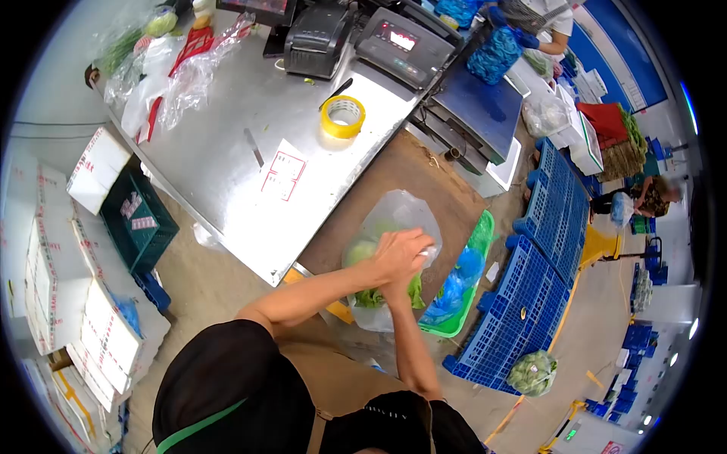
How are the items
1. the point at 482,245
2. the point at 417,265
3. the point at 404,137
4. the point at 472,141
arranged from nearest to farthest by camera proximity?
the point at 417,265, the point at 404,137, the point at 472,141, the point at 482,245

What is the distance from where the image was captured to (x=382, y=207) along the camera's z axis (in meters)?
0.538

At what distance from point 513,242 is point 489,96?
1.046m

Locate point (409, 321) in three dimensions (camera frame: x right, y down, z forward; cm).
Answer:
(10.6, 17.6, 41.5)

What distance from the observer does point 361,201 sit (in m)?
0.716

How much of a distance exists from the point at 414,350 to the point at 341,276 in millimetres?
209

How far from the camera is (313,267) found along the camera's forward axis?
69.7cm

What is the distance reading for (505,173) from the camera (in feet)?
4.061

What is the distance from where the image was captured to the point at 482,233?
105.3 centimetres

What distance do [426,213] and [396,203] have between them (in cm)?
9.7

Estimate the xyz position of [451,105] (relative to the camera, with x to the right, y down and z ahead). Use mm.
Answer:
(435, -554, 867)

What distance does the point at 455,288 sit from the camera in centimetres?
105.8

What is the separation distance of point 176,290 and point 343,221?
1.240 m

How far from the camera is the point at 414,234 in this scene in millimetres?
394

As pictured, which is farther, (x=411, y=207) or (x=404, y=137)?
(x=404, y=137)

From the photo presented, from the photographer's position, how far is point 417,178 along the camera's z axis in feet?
2.566

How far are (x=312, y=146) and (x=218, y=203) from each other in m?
0.262

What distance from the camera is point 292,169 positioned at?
50.2 centimetres

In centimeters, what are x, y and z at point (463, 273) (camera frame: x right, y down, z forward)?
(57.7, 22.9, 111.5)

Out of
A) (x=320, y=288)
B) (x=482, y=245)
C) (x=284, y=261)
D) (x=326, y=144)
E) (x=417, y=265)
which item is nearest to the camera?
(x=320, y=288)

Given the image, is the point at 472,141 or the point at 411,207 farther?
the point at 472,141

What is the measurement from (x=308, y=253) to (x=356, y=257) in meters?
0.219

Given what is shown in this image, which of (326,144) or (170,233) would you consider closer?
(326,144)
